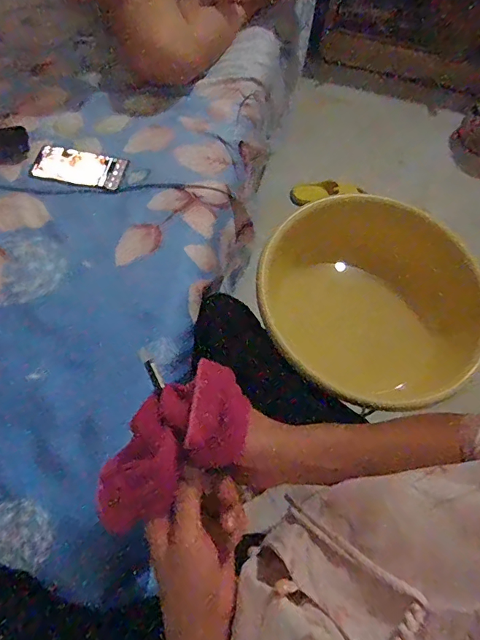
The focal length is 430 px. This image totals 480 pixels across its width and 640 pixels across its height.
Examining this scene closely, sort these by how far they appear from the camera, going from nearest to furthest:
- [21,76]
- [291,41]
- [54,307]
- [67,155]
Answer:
[54,307], [67,155], [21,76], [291,41]

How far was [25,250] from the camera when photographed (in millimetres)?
661

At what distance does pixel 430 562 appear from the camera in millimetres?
277

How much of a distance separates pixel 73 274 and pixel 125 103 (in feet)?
1.265

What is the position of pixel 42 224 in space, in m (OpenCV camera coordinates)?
(-0.324, -0.159, 0.684)

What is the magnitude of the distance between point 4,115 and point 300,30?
2.449ft

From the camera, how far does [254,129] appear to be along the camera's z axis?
0.861 m

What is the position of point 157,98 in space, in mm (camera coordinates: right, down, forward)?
(-164, -440, 804)

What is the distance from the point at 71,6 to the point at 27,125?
306 mm

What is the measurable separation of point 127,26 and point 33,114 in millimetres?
268

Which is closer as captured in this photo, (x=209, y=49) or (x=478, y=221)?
(x=209, y=49)

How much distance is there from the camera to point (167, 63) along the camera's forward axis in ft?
2.710

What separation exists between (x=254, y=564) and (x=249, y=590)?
26 millimetres

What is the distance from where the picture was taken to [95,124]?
78.4 centimetres

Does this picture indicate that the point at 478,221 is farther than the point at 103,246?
Yes

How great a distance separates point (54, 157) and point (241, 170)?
0.347 m

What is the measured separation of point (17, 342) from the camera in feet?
1.989

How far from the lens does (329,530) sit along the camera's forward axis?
35.8 cm

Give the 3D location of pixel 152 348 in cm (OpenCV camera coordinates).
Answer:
(-13.0, 3.9, 64.1)

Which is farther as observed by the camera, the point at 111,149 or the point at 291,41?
the point at 291,41

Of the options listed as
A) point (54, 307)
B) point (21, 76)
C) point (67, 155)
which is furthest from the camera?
point (21, 76)

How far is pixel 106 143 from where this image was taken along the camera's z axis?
75.5 centimetres

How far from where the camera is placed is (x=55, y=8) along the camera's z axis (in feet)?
2.773
